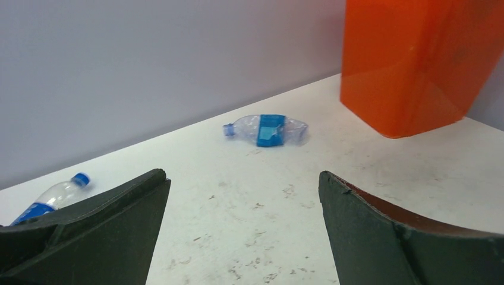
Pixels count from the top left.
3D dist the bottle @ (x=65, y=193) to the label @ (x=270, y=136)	44.0 centimeters
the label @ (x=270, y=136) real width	5.9 centimeters
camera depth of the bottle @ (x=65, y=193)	49.9 centimeters
